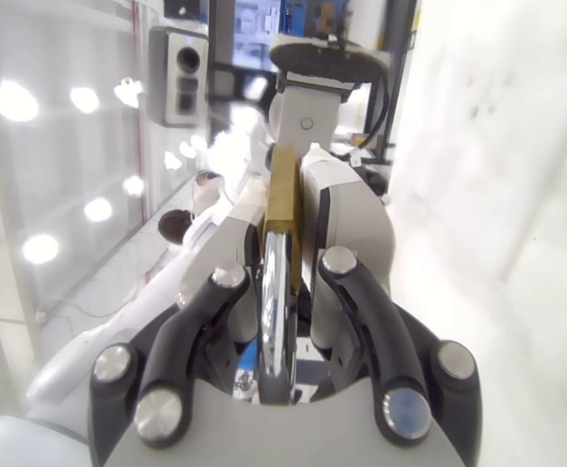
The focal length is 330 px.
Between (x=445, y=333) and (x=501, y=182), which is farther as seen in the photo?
(x=445, y=333)

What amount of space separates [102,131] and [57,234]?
1388 millimetres

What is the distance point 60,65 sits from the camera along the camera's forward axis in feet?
10.591

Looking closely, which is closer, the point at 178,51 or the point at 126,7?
the point at 178,51

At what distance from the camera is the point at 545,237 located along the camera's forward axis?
8.06 inches

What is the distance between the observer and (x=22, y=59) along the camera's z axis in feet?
9.176

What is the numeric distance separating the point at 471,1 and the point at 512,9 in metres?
0.075

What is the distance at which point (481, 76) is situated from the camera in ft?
0.897

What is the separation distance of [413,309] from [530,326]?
19.1 cm

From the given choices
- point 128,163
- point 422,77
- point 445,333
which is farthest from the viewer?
point 128,163

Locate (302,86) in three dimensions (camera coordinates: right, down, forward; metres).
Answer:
(0.012, -0.097, 0.206)

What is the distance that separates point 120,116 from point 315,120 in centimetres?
499.3

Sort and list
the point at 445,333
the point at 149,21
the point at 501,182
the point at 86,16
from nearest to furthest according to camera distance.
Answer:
the point at 501,182 → the point at 445,333 → the point at 86,16 → the point at 149,21

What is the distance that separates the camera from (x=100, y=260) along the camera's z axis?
179.93 inches

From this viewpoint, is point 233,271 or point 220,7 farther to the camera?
point 220,7

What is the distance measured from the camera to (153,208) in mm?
5569

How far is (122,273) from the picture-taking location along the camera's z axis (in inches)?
185.76

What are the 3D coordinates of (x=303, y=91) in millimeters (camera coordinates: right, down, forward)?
(13, -95, 208)

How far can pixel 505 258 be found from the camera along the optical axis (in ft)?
0.798

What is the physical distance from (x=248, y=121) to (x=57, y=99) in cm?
405.0

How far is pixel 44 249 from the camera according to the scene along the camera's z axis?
11.727 ft

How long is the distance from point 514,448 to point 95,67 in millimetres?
4758

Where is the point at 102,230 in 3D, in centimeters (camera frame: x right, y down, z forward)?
(-245.0, -5.5, 449.5)
